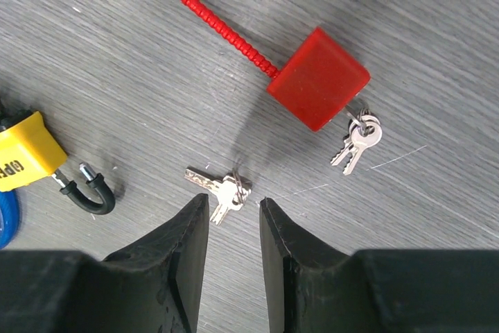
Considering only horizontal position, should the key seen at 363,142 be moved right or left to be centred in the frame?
left

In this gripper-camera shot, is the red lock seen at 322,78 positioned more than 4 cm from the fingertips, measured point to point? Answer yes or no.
yes

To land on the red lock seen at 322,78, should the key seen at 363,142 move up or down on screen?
up

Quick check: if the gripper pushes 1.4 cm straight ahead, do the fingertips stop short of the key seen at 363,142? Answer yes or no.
yes

